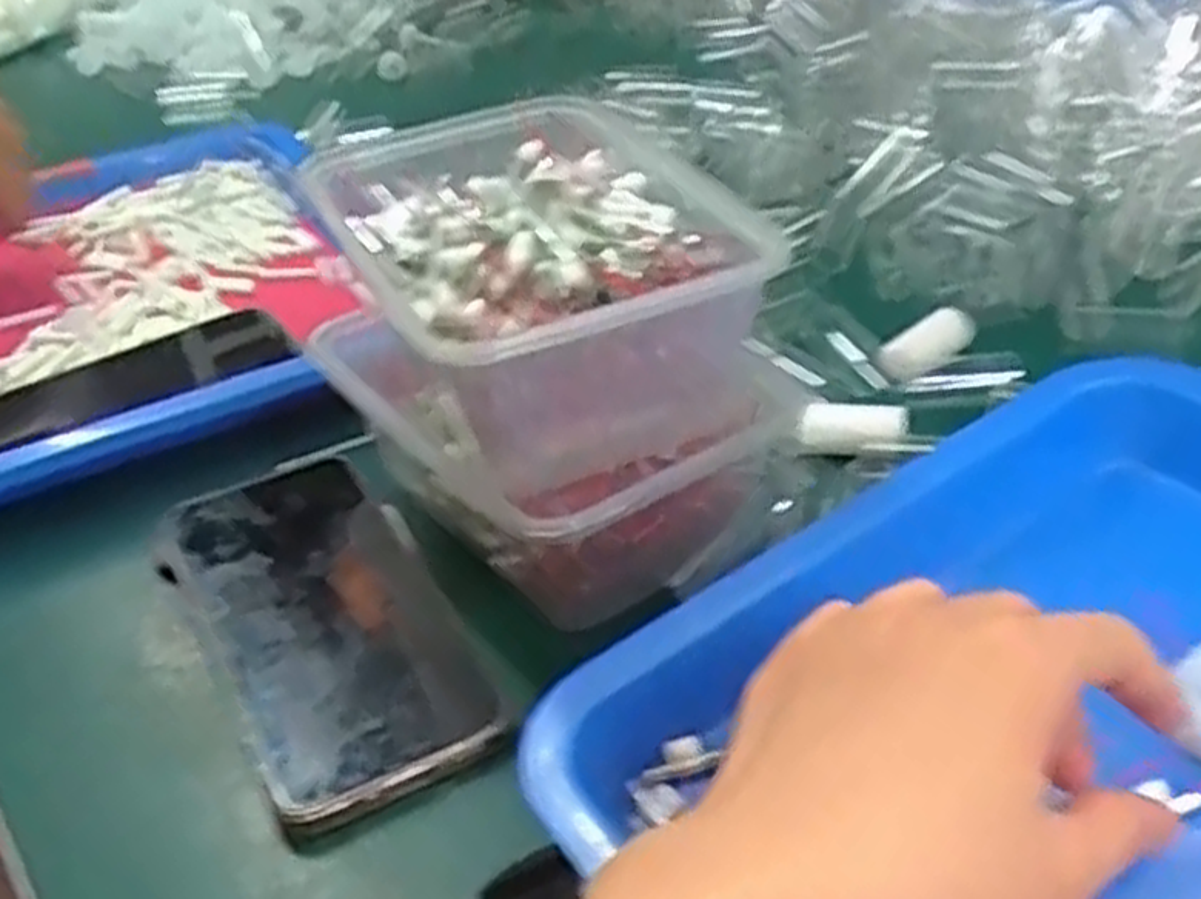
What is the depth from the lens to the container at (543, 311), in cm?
41.9
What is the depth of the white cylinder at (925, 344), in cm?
53.0
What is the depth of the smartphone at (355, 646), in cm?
41.4
